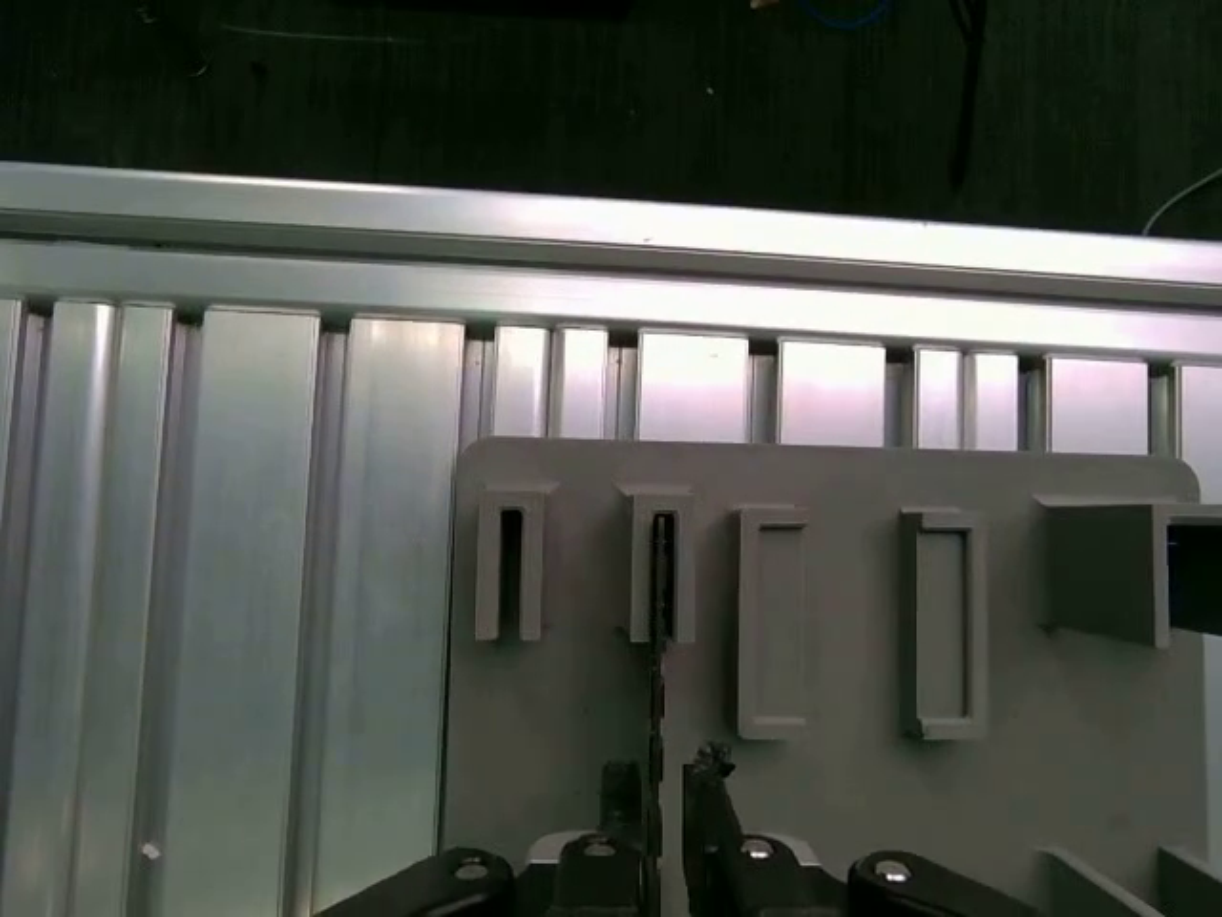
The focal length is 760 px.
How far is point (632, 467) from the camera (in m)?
0.201
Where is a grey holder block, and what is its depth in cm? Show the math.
Location: (944, 553)
Edges: (944, 509), (944, 740)
Apparent span = 740 - 509 = 231 px
True span ~ 5.9 cm
Depth = focal length * true span / apparent span = 760 * 5.9 / 231 = 19.4 cm
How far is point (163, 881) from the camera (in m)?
0.195
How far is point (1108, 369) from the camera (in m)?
0.218
